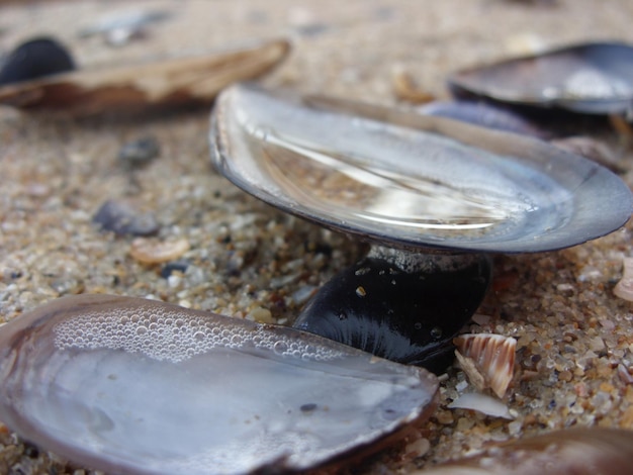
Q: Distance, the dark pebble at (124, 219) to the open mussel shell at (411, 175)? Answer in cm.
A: 4.2 cm.
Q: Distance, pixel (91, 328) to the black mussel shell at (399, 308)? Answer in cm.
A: 3.5 cm.
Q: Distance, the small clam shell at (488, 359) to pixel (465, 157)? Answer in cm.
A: 3.6 cm.
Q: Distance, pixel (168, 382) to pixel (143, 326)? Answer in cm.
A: 0.8 cm.
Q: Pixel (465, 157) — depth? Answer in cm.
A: 12.5 cm.
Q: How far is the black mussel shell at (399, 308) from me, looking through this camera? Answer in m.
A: 0.103 m.
